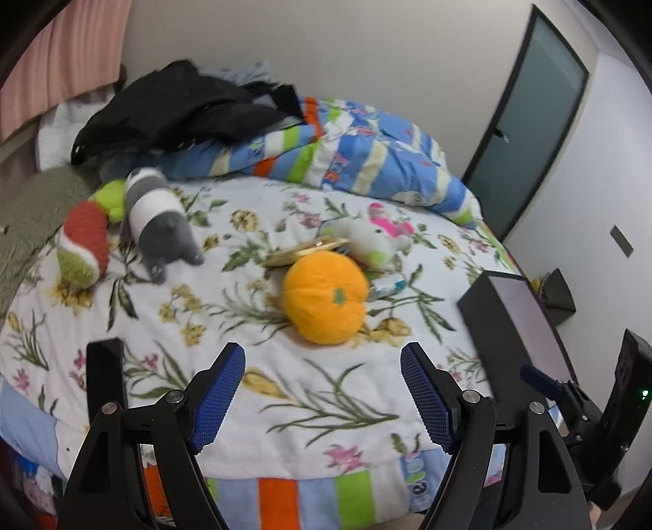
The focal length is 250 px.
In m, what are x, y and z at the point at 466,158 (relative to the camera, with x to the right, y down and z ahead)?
(0.948, -0.803, 1.348)

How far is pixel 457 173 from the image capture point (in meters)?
1.433

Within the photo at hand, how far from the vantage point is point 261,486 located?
0.760 feet

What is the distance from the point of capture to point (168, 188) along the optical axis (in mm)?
419

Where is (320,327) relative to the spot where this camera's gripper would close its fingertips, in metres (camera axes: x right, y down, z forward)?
(-0.006, 0.035, 0.223)

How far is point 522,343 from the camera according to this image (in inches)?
13.52

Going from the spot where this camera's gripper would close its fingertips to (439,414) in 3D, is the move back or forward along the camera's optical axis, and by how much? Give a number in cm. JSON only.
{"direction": "back", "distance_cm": 5.9}

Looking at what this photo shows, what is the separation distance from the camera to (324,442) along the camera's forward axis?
11.22 inches

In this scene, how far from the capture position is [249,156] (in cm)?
63.4

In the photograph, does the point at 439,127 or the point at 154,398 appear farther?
the point at 439,127

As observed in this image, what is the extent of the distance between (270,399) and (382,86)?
4.628ft

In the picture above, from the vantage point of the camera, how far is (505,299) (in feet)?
1.889

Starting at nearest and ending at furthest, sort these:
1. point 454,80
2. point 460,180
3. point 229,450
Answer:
point 229,450
point 454,80
point 460,180

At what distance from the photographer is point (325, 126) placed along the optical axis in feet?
2.461

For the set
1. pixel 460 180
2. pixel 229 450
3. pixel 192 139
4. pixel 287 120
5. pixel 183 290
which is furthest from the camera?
pixel 460 180

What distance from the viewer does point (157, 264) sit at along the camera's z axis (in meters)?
0.384

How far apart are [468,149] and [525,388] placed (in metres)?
1.549

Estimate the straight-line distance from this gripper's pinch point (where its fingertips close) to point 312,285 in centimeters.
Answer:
22.4

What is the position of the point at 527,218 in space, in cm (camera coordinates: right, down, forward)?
(186.7, -55.5, 171.3)

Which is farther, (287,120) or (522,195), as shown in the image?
(522,195)

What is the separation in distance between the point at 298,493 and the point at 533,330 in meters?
0.636

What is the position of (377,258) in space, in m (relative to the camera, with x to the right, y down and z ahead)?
(0.094, -0.035, 0.441)

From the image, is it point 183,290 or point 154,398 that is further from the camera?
point 183,290

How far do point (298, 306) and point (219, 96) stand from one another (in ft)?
1.938

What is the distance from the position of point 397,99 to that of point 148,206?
4.276 ft

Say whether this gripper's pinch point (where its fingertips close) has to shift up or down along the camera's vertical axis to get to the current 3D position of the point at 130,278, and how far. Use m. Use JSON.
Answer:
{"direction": "up", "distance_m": 0.035}

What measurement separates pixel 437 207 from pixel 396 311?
0.513m
